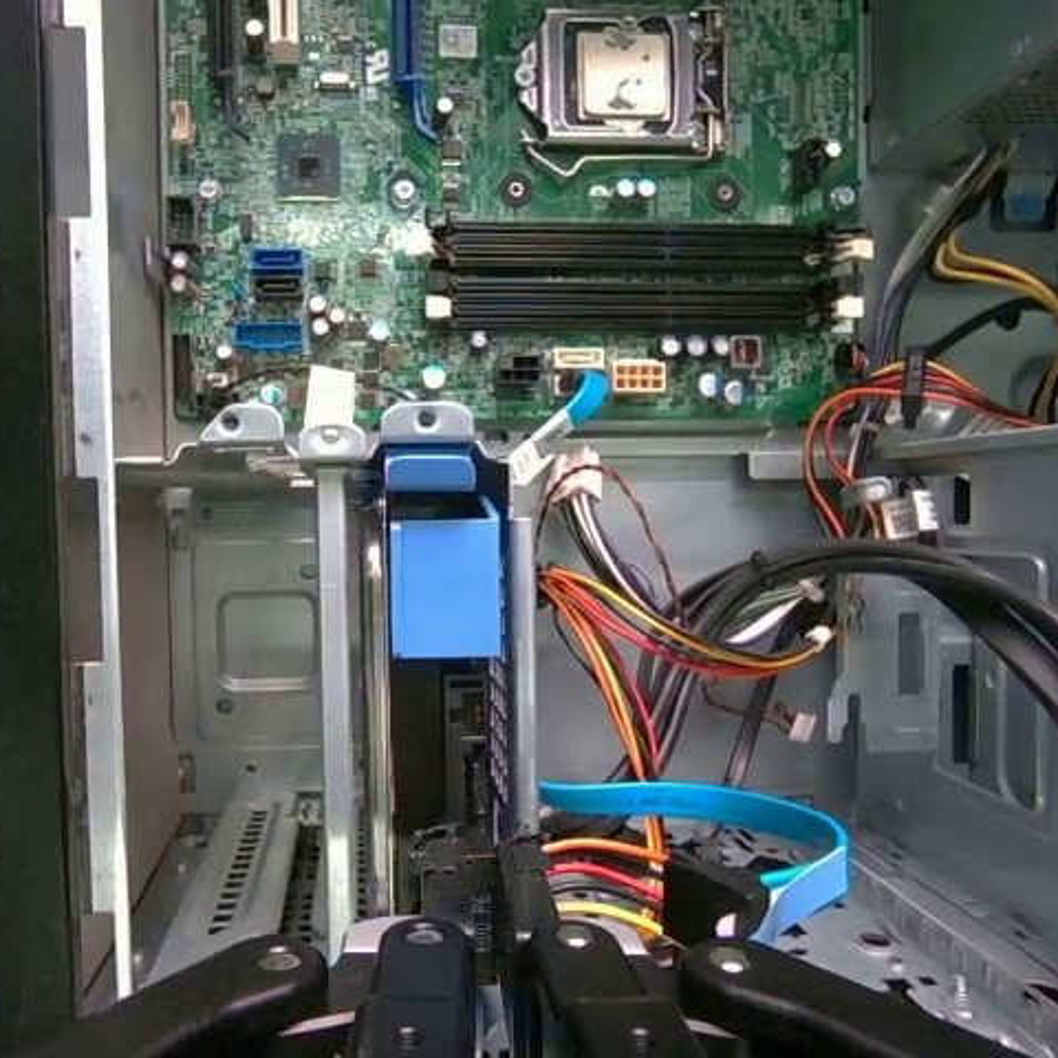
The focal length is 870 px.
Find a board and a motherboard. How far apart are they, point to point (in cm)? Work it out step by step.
Board: at (236, 175), depth: about 30.2 cm
Motherboard: at (477, 203), depth: about 30.8 cm
Gap in the image plane: about 8.4 cm
Depth gap = 30.8 - 30.2 = 0.6 cm
Distance = sqrt(gap in the image plane^2 + depth gap^2) = sqrt(8.4^2 + 0.6^2) = 8.4 cm
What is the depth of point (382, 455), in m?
0.168
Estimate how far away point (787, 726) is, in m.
0.330
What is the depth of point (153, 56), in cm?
29.5
